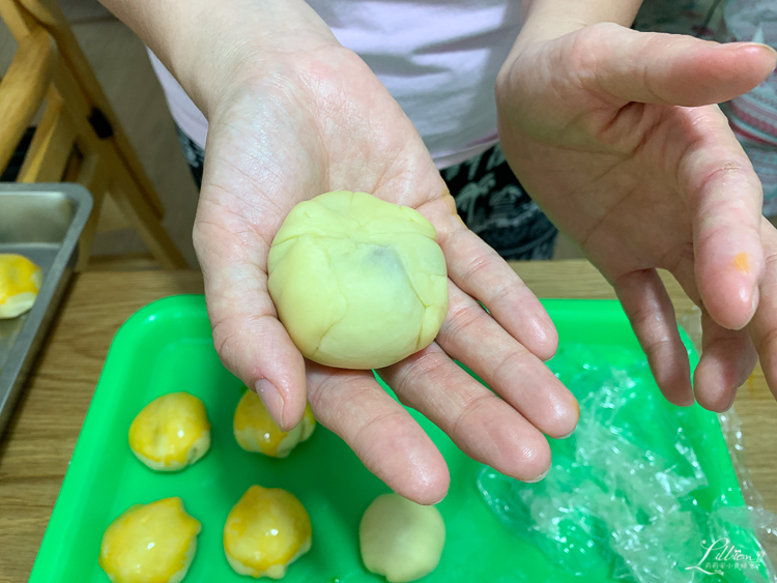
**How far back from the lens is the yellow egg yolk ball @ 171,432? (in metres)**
~0.426 m

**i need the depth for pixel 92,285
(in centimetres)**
~52.0 cm

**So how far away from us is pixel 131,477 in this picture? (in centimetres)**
~44.2 cm

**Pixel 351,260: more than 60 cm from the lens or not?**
No

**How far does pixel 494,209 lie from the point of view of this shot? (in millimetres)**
~549 mm

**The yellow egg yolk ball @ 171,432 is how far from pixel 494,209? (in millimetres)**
~281 mm

